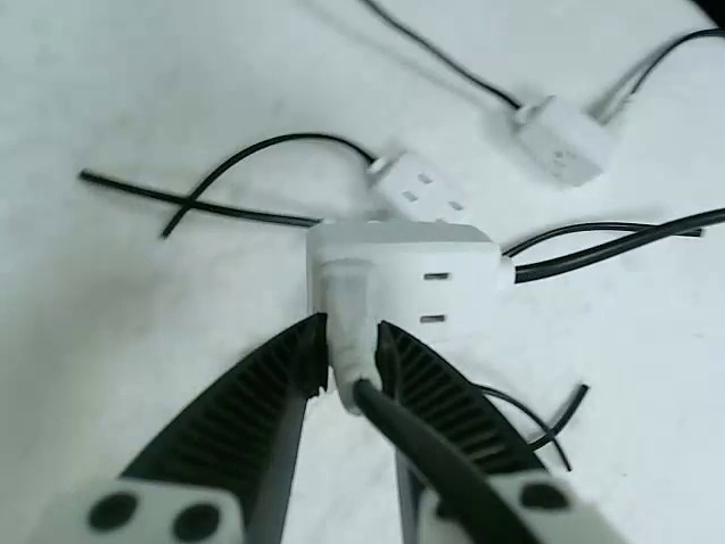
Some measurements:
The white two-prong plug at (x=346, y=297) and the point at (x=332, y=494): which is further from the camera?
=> The point at (x=332, y=494).
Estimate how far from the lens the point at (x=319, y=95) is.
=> About 28.3 cm.
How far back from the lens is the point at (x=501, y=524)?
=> About 6.9 cm.
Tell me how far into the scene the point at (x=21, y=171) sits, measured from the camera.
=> About 25.9 cm.
